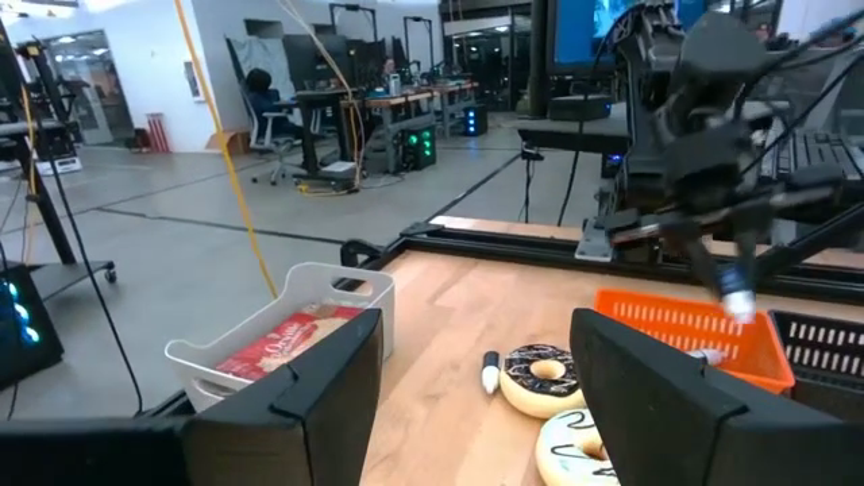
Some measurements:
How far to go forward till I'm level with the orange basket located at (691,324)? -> Around 29.0 cm forward.
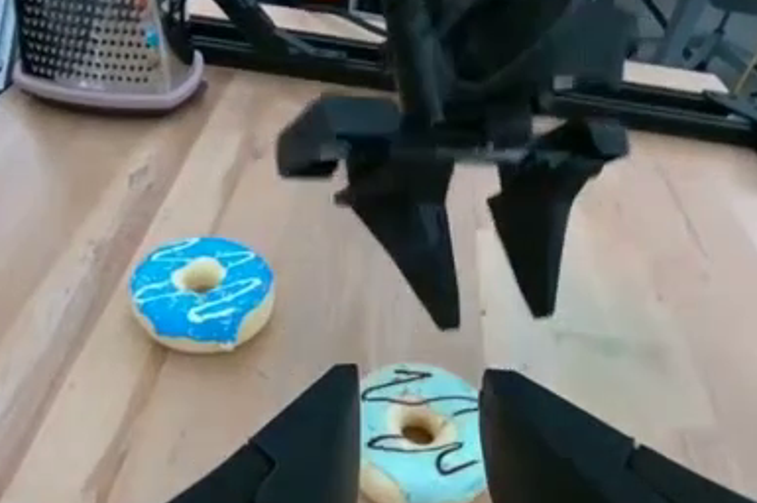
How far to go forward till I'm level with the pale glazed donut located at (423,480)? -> Around 14.8 cm forward.
